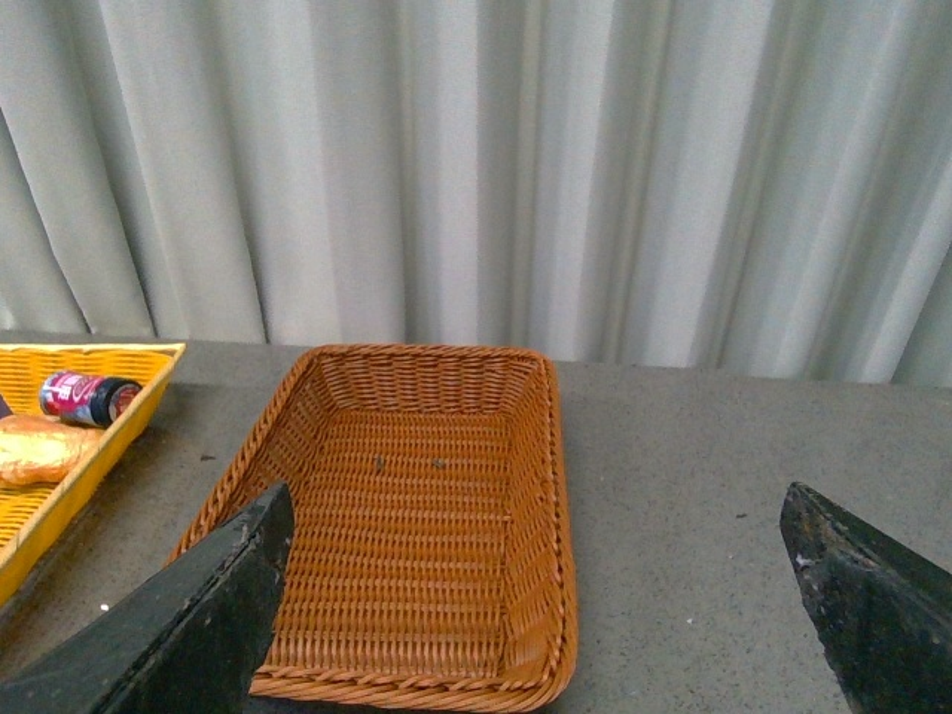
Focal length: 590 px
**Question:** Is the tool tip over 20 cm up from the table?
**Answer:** Yep.

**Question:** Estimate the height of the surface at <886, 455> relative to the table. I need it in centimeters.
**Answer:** 0.0 cm.

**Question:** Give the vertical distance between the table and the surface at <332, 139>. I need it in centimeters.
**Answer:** 25.0 cm.

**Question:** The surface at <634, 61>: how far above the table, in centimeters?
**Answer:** 32.2 cm.

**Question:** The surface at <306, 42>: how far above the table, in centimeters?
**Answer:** 33.6 cm.

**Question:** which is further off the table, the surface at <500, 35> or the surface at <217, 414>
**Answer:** The surface at <500, 35>.

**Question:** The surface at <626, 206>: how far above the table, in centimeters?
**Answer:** 17.9 cm.

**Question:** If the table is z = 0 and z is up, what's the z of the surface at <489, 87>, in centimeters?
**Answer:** 29.8 cm.

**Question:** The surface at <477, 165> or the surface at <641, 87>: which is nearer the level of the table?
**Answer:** The surface at <477, 165>.

